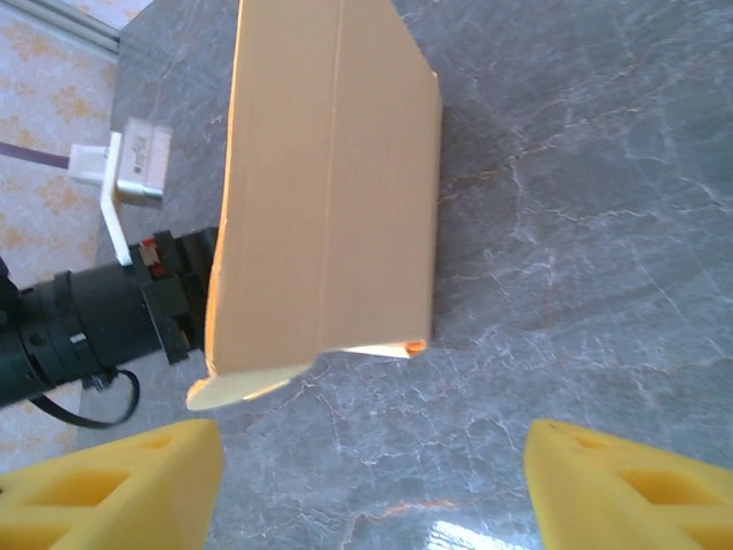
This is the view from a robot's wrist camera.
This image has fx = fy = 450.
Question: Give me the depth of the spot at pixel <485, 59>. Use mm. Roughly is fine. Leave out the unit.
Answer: 263

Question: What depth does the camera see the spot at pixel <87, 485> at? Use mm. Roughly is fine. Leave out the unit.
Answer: 71

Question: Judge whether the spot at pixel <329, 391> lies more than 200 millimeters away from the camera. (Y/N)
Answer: Y.

